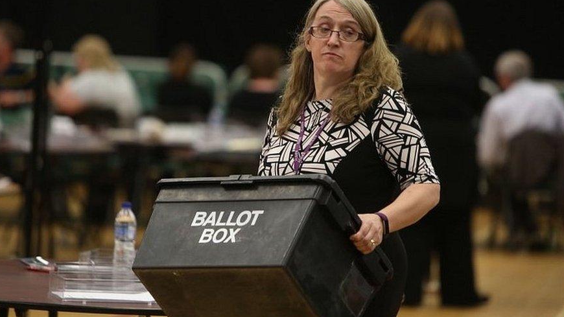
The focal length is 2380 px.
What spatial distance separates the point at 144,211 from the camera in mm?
22549

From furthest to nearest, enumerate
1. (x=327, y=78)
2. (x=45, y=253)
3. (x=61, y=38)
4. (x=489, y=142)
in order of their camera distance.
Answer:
(x=61, y=38) > (x=489, y=142) > (x=45, y=253) > (x=327, y=78)

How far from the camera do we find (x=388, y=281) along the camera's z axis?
6.18 m

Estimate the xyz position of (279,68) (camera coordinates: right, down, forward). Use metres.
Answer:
(-0.03, -0.90, 23.74)

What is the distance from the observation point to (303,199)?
209 inches

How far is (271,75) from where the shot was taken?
23485 mm

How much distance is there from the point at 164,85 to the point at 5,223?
4.95 meters

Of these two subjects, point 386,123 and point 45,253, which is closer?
point 386,123

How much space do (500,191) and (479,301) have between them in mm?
6262

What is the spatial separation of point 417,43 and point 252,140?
5592mm

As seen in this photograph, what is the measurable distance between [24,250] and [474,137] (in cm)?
380

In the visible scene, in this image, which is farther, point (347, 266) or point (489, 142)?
point (489, 142)

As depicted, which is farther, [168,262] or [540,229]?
[540,229]

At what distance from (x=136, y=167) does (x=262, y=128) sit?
1.48m

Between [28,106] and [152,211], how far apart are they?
16.5 metres

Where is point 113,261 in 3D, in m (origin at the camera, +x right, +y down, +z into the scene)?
(-0.52, 0.32, 7.31)

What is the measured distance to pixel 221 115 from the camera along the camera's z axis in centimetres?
2199

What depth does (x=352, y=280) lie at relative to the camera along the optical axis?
18.1 feet

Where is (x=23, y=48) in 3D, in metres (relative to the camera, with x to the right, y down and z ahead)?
(-3.19, -1.35, 29.34)

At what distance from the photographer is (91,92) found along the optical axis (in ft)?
71.0

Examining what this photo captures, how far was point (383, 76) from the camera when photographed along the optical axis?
6.25 meters

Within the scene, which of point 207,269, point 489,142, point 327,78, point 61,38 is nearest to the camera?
point 207,269

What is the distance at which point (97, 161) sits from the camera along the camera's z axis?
64.2 feet
